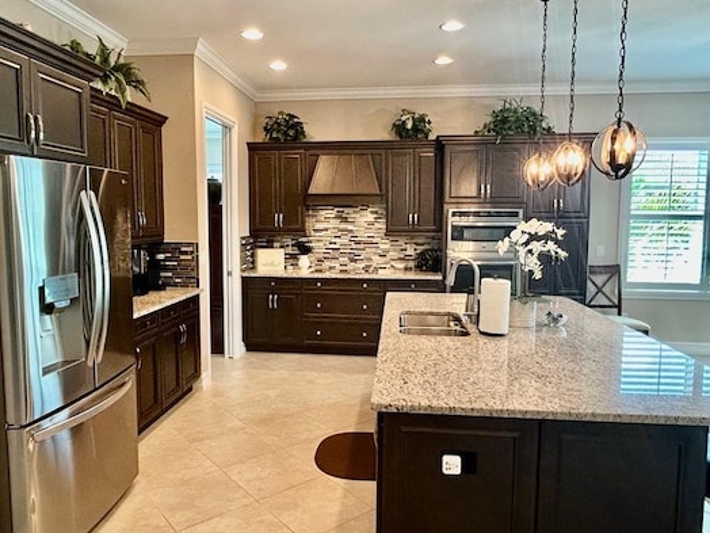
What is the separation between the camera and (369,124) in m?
5.82

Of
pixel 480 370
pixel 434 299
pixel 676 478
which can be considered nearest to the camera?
pixel 676 478

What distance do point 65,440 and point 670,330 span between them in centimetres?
583

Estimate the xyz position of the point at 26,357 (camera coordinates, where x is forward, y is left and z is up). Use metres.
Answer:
(1.95, 1.28, -0.35)

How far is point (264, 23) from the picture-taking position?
3.68m

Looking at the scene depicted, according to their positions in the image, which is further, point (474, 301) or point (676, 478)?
point (474, 301)

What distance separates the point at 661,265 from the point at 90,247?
564 centimetres

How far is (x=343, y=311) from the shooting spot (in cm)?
541

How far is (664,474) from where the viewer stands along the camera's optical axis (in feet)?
5.58

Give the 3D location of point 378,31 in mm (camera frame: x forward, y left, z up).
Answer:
(3848, -177, 1772)

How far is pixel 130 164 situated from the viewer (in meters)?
3.69

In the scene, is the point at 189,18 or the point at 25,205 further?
the point at 189,18

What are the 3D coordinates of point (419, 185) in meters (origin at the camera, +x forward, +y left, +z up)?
(5.51, -0.69, 0.88)

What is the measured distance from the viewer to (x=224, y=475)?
297cm

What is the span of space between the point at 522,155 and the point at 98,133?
12.8ft

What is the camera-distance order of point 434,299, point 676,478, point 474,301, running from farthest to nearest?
1. point 434,299
2. point 474,301
3. point 676,478

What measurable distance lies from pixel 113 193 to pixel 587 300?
4709 mm

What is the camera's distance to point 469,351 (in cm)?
232

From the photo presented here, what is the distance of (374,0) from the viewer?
3.27 metres

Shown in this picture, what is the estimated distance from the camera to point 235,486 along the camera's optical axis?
286 centimetres

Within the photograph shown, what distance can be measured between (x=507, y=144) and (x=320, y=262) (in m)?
2.42

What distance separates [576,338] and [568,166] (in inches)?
43.8

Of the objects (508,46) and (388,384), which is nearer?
(388,384)
